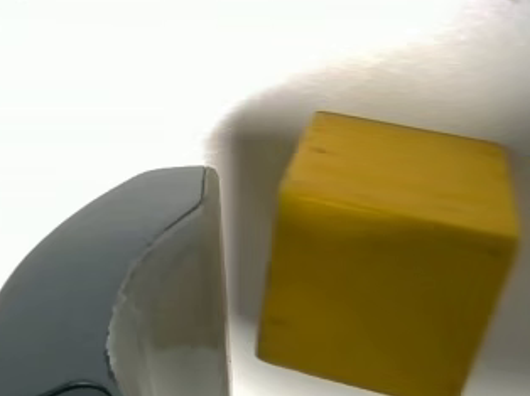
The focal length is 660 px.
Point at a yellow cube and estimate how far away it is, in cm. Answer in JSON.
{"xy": [395, 226], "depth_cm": 10.9}
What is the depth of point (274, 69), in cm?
13.9
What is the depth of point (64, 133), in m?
0.163
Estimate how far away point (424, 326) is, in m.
0.117
